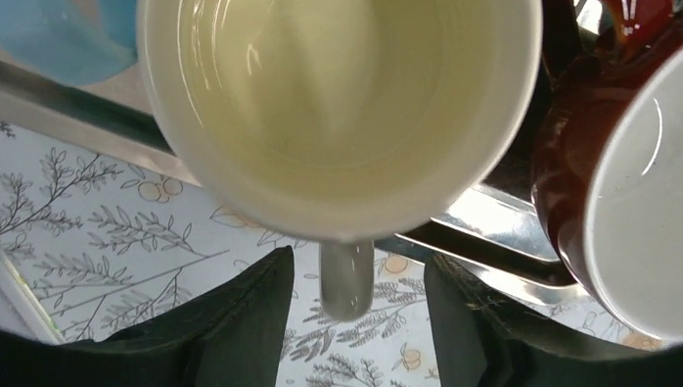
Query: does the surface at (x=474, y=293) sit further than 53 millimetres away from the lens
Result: yep
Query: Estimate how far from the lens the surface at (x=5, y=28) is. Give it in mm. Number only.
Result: 75
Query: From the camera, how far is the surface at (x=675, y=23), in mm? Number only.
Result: 107
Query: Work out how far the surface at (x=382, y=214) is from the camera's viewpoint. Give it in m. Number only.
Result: 0.109
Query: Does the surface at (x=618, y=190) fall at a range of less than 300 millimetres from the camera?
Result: yep
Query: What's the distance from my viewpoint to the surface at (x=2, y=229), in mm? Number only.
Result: 192
